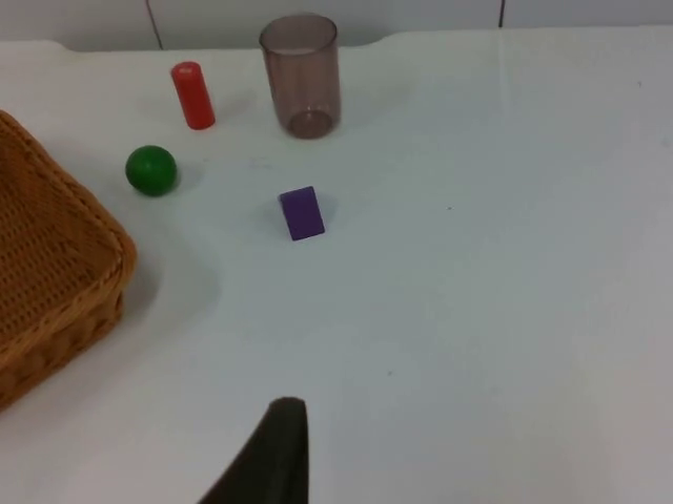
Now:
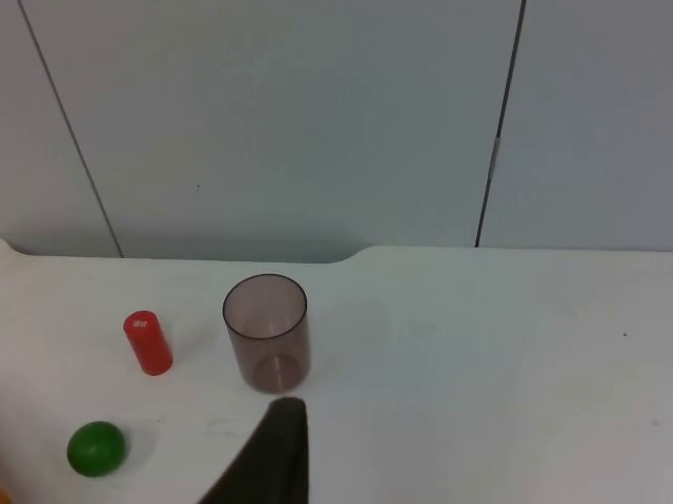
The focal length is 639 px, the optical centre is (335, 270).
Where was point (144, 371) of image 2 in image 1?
[189, 125]
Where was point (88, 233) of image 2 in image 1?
[133, 31]
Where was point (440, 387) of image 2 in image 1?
[460, 131]
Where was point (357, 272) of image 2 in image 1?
[384, 53]
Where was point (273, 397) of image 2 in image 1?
[306, 142]
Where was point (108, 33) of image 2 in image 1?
out of view
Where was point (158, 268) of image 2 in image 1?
[198, 57]
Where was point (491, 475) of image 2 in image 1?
[506, 186]
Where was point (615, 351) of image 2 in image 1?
[629, 99]
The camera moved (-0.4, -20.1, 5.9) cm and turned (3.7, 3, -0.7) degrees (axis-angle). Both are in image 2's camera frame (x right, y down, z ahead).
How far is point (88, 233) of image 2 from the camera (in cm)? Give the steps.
Match in image 1: (133, 31)
Lens distortion: small
With the camera's turn undone = (133, 31) rotated by (-3.7, -3, 0.7) degrees = (103, 71)
Shift in y = 71 - 233 = -162 px
Pixels from centre = 71 - 270 = -199 px
Depth = (focal length * move down - pixels from centre * move ahead) / shift = (639 * (-20.1) - (-199) * 5.9) / (-162) = (-12843.9 - (-1174.1)) / (-162) = -11669.8 / (-162) = 72.0 cm
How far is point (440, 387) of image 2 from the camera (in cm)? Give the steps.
Match in image 1: (460, 131)
Lens distortion: small
With the camera's turn undone = (460, 131) rotated by (-3.7, -3, 0.7) degrees = (426, 176)
Shift in y = 176 - 387 = -211 px
Pixels from centre = 176 - 270 = -94 px
Depth = (focal length * move down - pixels from centre * move ahead) / shift = (639 * (-20.1) - (-94) * 5.9) / (-211) = (-12843.9 - (-554.6)) / (-211) = -12289.3 / (-211) = 58.2 cm
